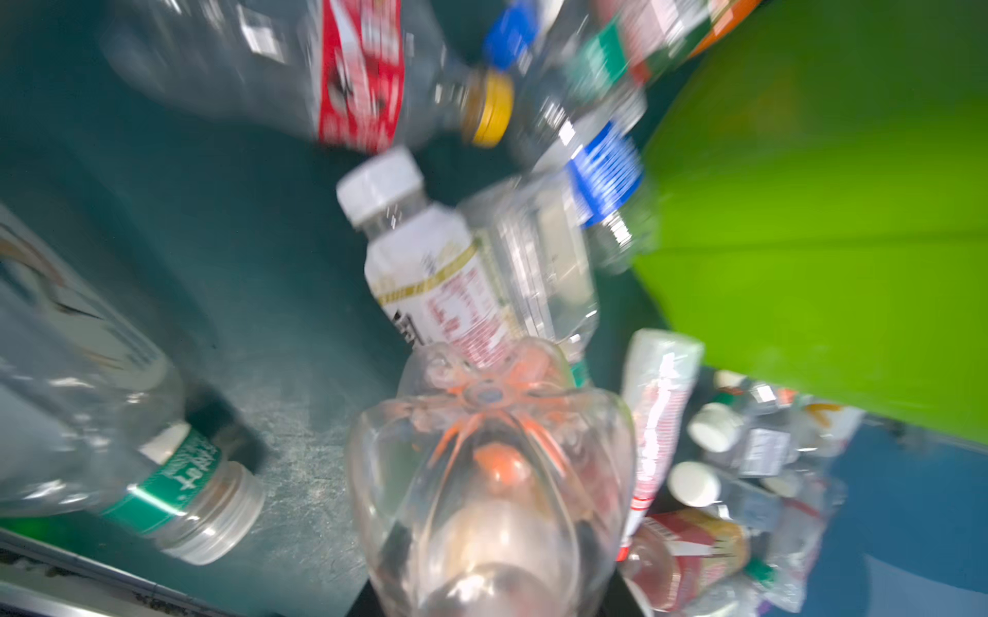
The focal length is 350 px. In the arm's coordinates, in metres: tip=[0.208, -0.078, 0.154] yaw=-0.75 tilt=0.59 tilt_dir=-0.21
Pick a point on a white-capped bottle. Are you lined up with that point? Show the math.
White-capped bottle: pixel (427, 275)
Spot straight below the gripper: (369, 387)
Gap right in the image ≈ 0.016 m
Gap up in the image ≈ 0.065 m
Image right, in the arm's axes = (cos(yaw), sin(yaw)) = (cos(-0.75), sin(-0.75)) = (0.732, -0.682)
Image up, in the arm's axes = (-sin(yaw), cos(yaw)) = (0.682, 0.732)
Move = gap right · image right + gap up · image up = 0.016 · (0.732, -0.682) + 0.065 · (0.682, 0.732) = (0.056, 0.037) m
Goal = tip + move = (0.208, -0.078) + (0.056, 0.037) = (0.264, -0.041) m
Distance to move = √(0.056² + 0.037²) = 0.067 m
Lined up (within 0.02 m)? 0.067 ≥ 0.02, so no
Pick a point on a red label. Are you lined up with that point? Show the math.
Red label: pixel (362, 95)
Spot straight below the gripper: (369, 387)
Gap right in the image ≈ -0.007 m
Gap up in the image ≈ 0.131 m
Image right, in the arm's axes = (cos(yaw), sin(yaw)) = (cos(-0.75), sin(-0.75)) = (0.732, -0.682)
Image up, in the arm's axes = (-sin(yaw), cos(yaw)) = (0.682, 0.732)
Move = gap right · image right + gap up · image up = -0.007 · (0.732, -0.682) + 0.131 · (0.682, 0.732) = (0.084, 0.101) m
Goal = tip + move = (0.208, -0.078) + (0.084, 0.101) = (0.292, 0.023) m
Distance to move = √(0.084² + 0.101²) = 0.131 m
Lined up (within 0.02 m)? 0.131 ≥ 0.02, so no
